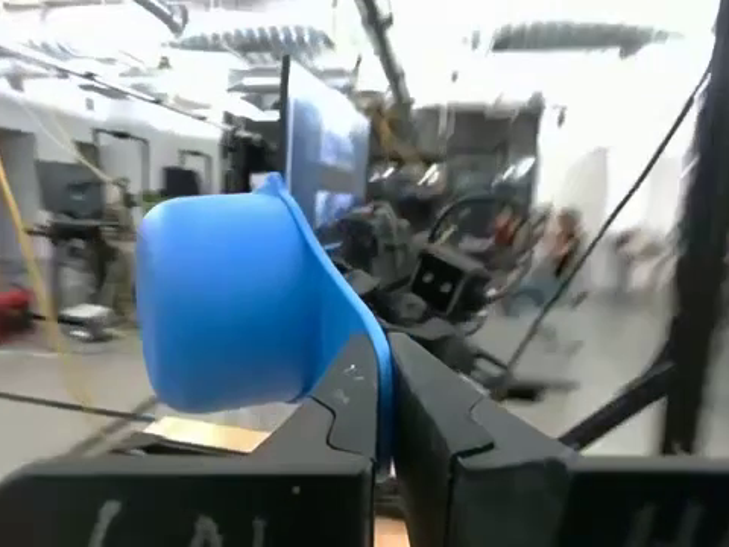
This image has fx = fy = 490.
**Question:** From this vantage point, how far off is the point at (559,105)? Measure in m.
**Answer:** roughly 4.25m

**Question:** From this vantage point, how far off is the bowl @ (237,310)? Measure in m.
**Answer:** roughly 0.14m

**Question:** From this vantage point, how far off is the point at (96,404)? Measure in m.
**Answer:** roughly 2.69m

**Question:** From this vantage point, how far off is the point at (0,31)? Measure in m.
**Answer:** roughly 3.96m

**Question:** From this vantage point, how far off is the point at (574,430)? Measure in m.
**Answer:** roughly 0.59m

